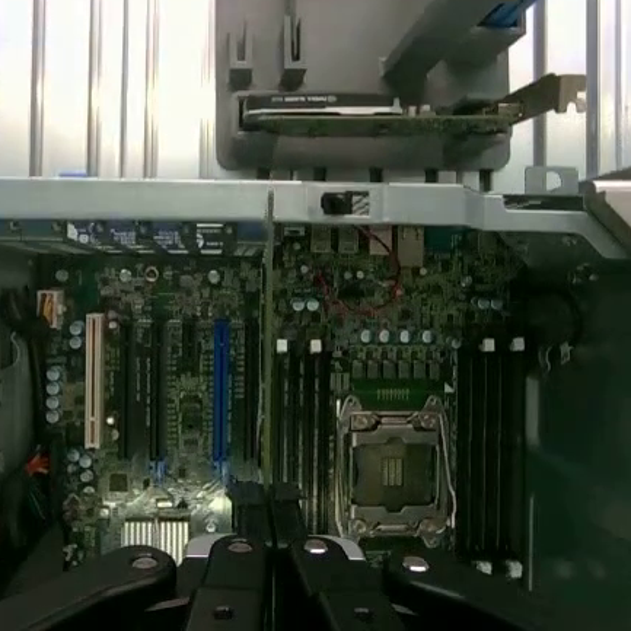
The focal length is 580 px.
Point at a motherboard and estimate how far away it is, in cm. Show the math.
Pixel: (359, 318)
Opposite edges: (46, 401), (461, 382)
Span in pixels = sqrt((461 - 46)^2 + (401 - 382)^2) = 415 px
Real span ≈ 27.5 cm
Distance from the camera = focal length * real span / span in pixels = 580 * 27.5 / 415 = 38.4 cm
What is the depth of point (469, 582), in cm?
9.4
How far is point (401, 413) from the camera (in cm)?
38.1
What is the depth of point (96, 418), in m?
0.365
